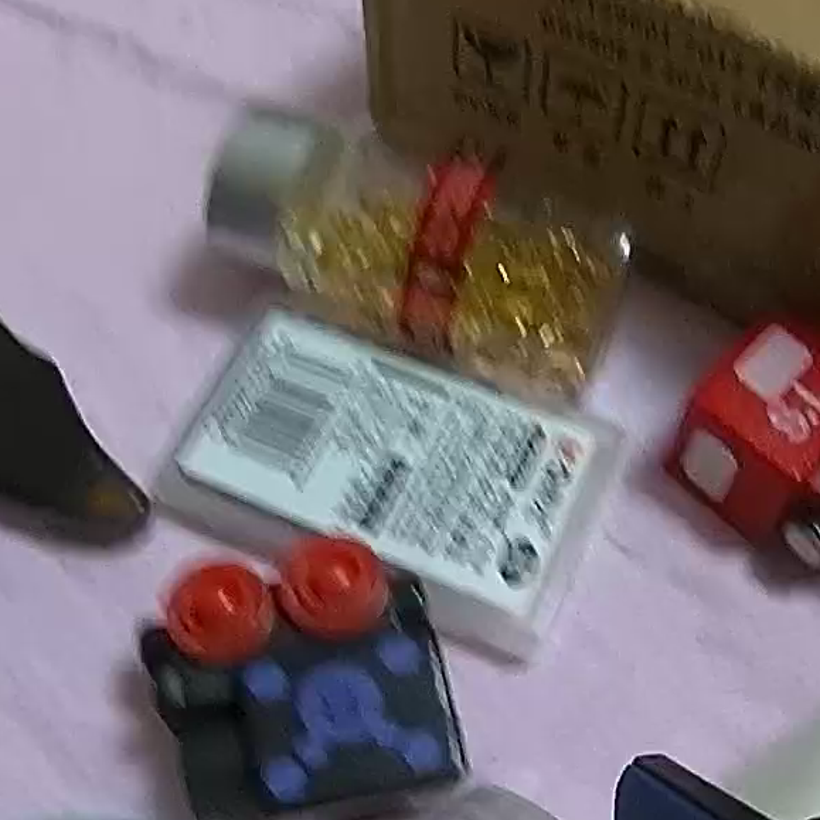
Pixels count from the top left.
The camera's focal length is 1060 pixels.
Tell me the distance between the camera and the object at pixel (429, 248).
Approx. 0.205 m
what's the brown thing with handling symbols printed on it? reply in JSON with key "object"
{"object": "cardboard box"}
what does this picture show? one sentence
A slightly blurry close-up of toys and packaged items lying on a pale pinkish surface.
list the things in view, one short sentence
A cardboard box, a clear container with gold bits, a white pack with a barcode, a red toy vehicle and a black toy with blue markings, plus some dark objects at the edges.
So how long's the object at pixel (429, 248)?
Approx. 0.090 m
